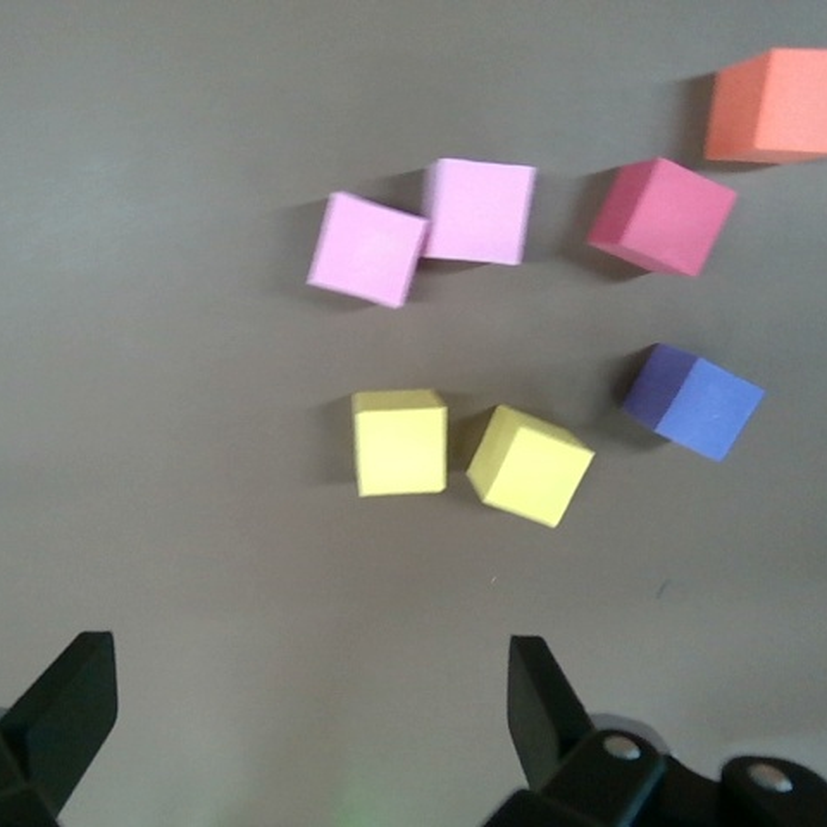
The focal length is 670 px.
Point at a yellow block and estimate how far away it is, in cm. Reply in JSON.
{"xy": [529, 464], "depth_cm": 48.2}
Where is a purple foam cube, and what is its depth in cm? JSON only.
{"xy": [695, 404], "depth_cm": 47.6}
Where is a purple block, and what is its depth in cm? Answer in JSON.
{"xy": [369, 245], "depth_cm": 43.7}
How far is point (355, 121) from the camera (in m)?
0.47
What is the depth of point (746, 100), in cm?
43.8
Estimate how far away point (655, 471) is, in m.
0.55
